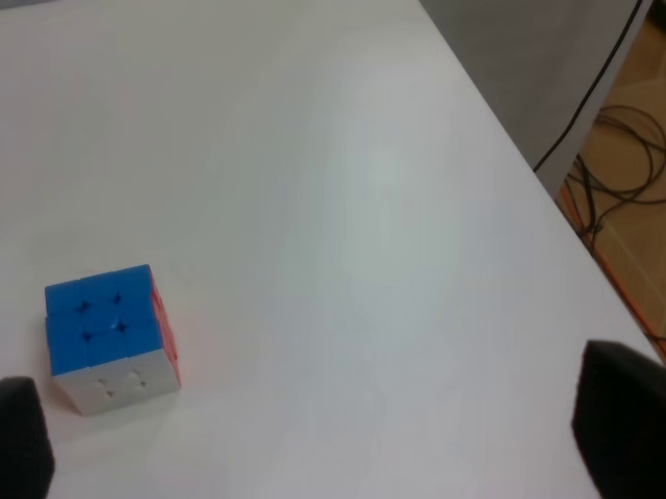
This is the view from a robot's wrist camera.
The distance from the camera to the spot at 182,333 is 31.6 cm.
